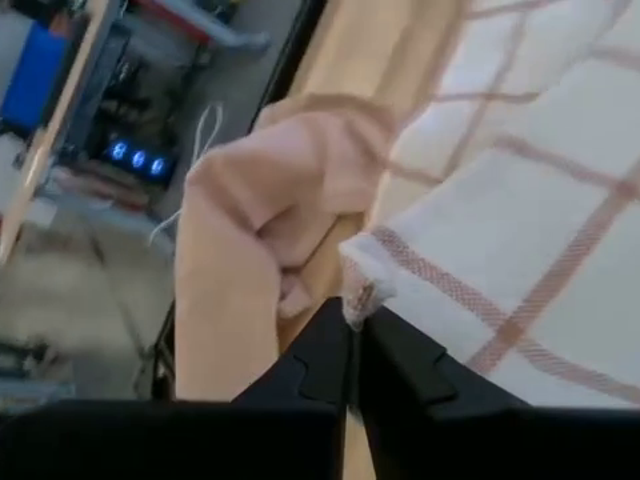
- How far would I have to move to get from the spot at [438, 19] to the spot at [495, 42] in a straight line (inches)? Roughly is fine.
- That's roughly 3in.
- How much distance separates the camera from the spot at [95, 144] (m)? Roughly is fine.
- Somewhere near 2.64m.
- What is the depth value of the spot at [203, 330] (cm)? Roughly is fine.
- Close to 36cm.
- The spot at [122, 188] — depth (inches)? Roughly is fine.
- Close to 111in.
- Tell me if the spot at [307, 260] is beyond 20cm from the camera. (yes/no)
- Yes.
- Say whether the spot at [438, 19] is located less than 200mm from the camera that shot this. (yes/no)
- No.
